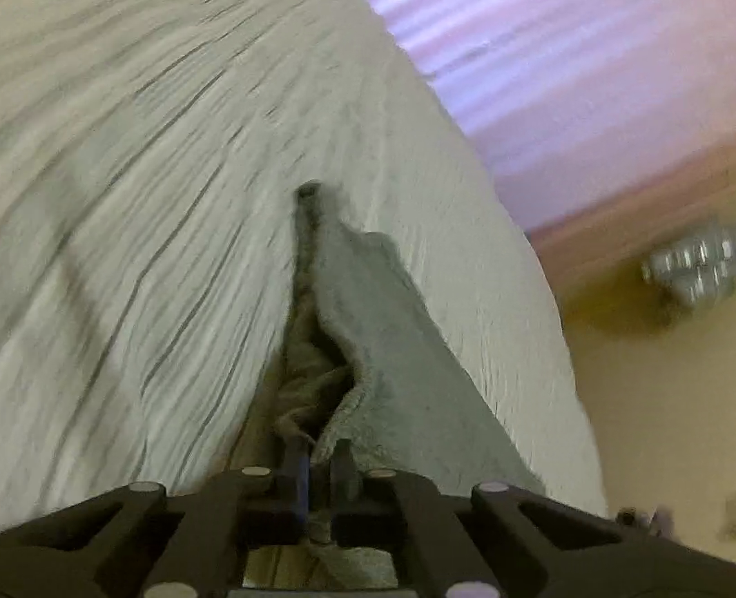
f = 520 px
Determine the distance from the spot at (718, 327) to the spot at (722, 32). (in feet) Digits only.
4.1
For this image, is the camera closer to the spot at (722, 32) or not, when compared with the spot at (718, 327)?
yep
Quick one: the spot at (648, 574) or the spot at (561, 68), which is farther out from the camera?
spot at (561, 68)
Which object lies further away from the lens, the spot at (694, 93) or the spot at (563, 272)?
spot at (563, 272)
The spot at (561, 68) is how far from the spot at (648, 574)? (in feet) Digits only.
6.6
